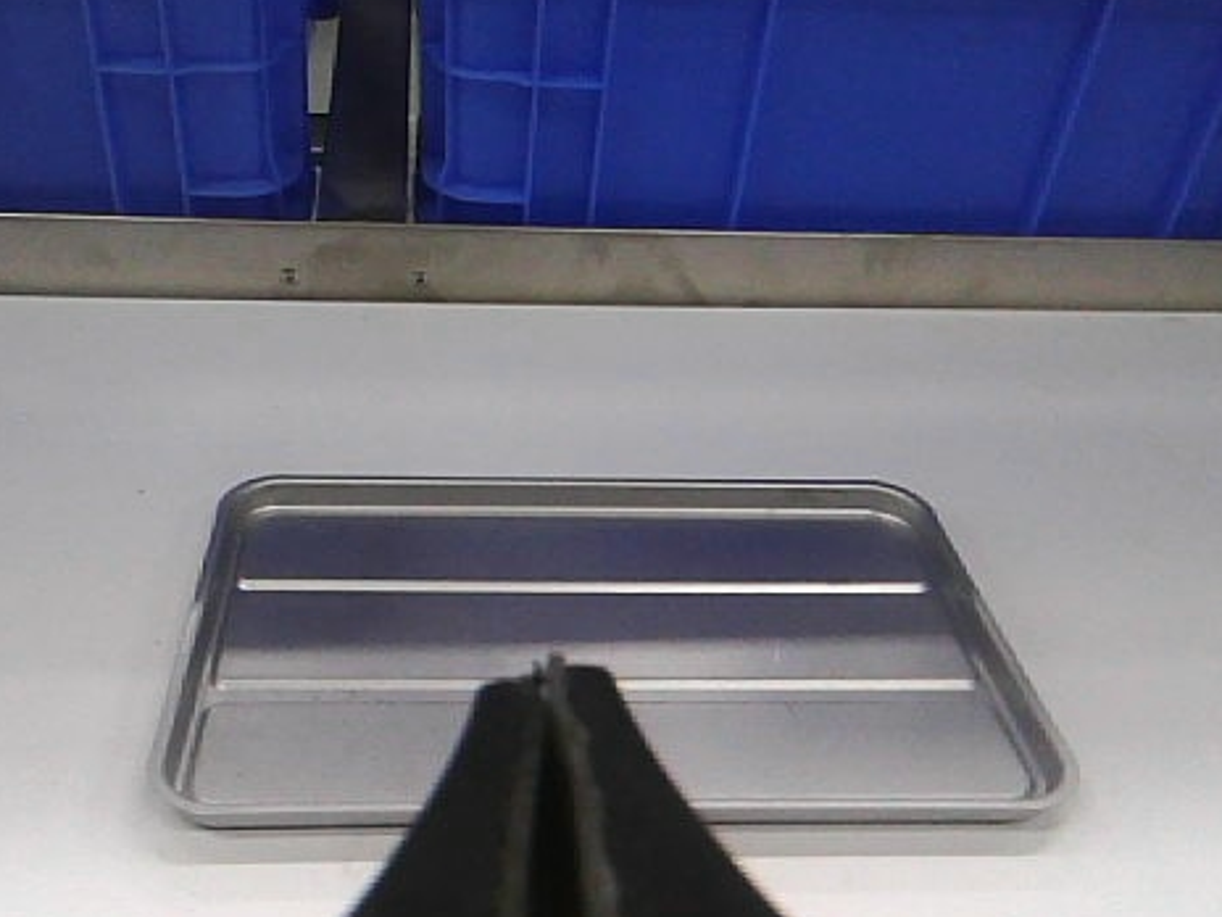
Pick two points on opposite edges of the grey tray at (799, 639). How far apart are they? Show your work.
True size ≈ 23.7 cm
Opposite edges: (183, 652), (1009, 652)
Size in the image = 1009 − 183 = 826 px
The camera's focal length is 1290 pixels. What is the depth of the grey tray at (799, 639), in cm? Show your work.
Depth = focal length × true size / size in the image = 1290 × 23.7 / 826 = 37.0 cm
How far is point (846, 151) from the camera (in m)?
0.564
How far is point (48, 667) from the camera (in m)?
0.366
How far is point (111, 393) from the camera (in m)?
0.496
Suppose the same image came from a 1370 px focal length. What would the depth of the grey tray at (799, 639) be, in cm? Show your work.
Depth = focal length × true size / size in the image = 1370 × 23.7 / 826 = 39.3 cm
